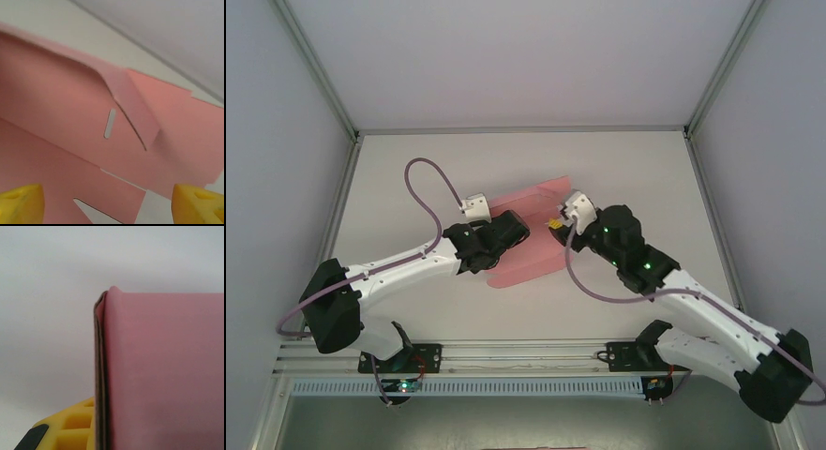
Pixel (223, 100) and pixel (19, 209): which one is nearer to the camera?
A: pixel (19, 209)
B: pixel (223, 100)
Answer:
A
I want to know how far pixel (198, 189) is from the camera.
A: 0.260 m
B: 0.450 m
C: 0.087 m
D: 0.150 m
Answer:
C
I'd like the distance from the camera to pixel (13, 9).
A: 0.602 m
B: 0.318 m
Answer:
A
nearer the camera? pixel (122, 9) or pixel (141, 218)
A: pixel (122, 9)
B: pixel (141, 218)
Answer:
B
